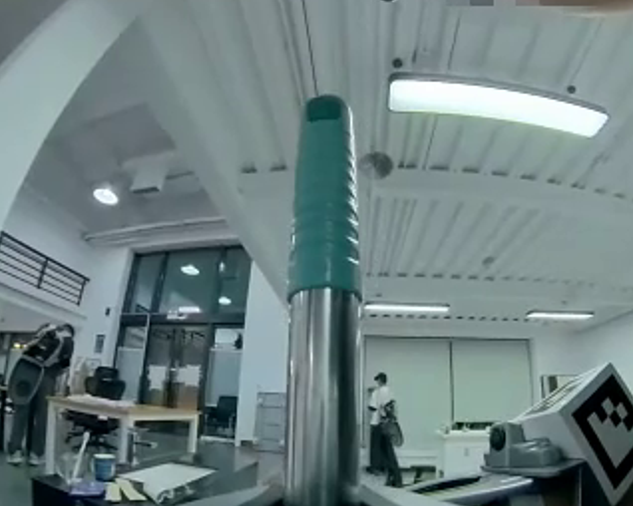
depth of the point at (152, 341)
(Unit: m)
6.10m
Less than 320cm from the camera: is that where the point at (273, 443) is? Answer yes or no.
No
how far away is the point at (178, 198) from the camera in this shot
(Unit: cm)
669cm
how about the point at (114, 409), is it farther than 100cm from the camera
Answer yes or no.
Yes
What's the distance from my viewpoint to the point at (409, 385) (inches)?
194in
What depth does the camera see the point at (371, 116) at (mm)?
1877mm
